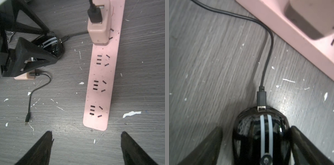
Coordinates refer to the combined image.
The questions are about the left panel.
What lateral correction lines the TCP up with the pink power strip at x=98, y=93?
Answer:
right: 1.3 cm
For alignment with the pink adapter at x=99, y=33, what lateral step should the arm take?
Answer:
right: 1.1 cm
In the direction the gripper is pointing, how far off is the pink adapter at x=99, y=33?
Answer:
approx. 7.5 cm
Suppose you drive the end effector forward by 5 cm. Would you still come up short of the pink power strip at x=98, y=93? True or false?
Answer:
true
